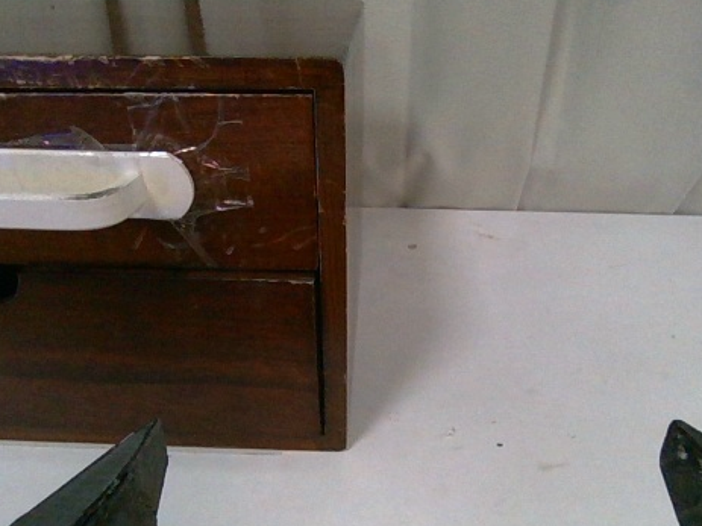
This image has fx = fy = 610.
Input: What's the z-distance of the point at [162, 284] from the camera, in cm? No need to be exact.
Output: It's 28 cm away.
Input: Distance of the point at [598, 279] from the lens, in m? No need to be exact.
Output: It's about 0.52 m away.
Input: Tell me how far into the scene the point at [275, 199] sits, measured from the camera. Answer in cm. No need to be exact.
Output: Maybe 26 cm.
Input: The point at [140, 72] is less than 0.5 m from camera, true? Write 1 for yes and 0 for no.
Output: 1
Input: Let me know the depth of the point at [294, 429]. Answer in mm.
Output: 329 mm.
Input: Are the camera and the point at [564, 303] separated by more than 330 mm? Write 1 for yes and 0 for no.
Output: 1
